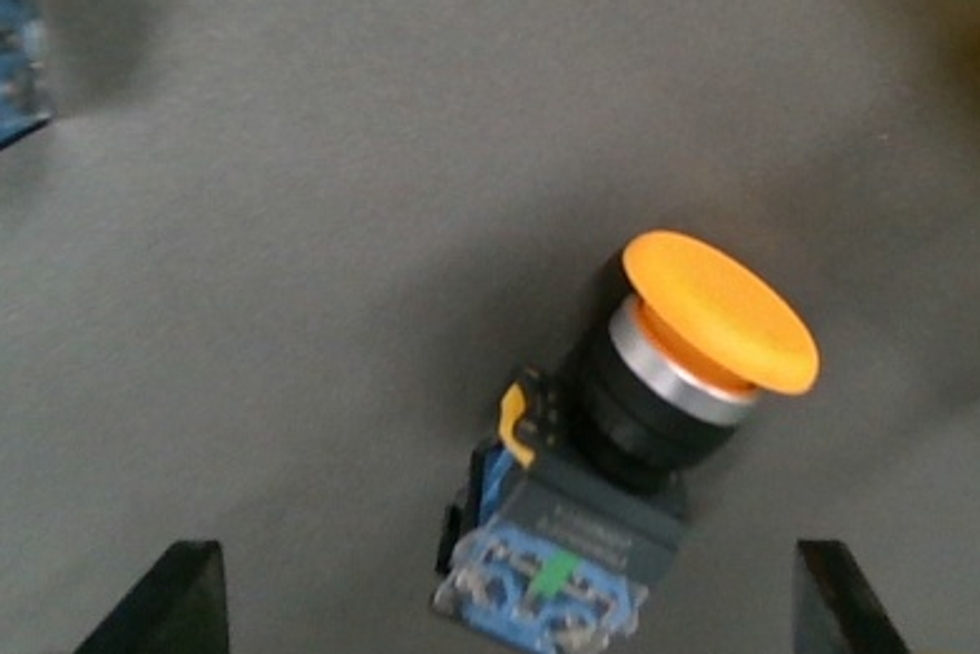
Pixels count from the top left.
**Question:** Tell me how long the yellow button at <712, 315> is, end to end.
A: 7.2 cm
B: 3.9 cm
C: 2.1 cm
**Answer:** B: 3.9 cm

